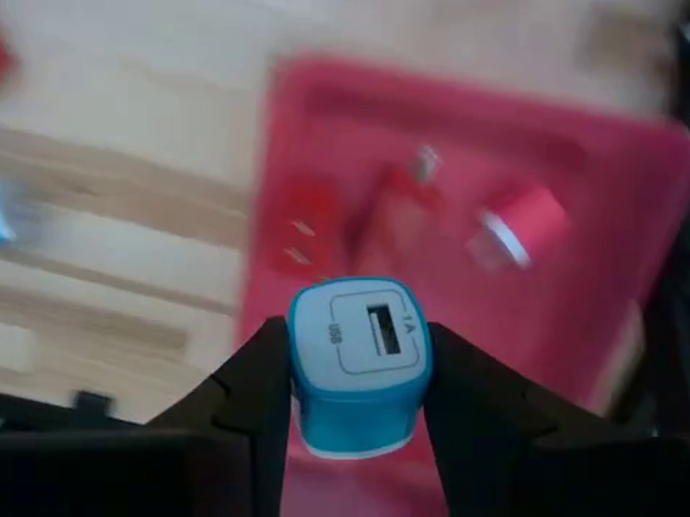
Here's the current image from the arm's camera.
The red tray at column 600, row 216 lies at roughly 29 centimetres from the camera.
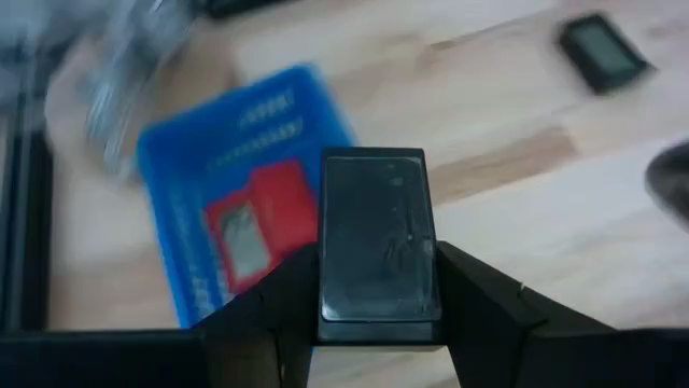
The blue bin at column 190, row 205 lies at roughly 23 centimetres from the camera.
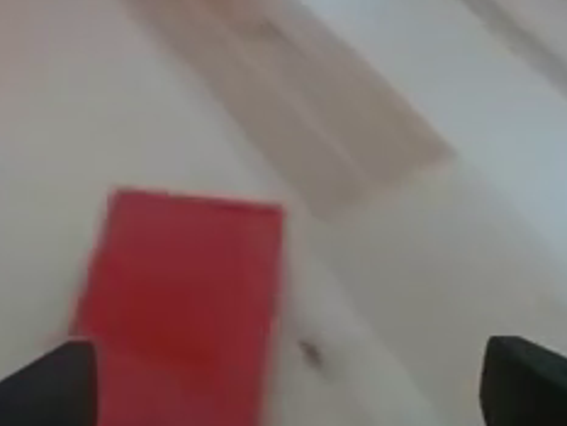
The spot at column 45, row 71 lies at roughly 20 centimetres from the camera.
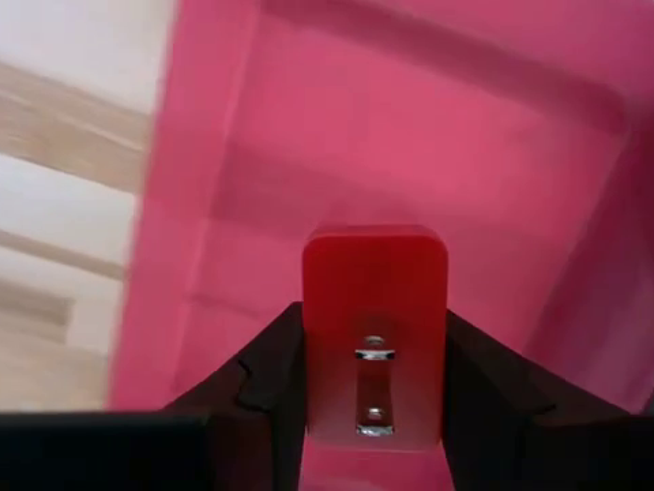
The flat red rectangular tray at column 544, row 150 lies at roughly 20 centimetres from the camera.
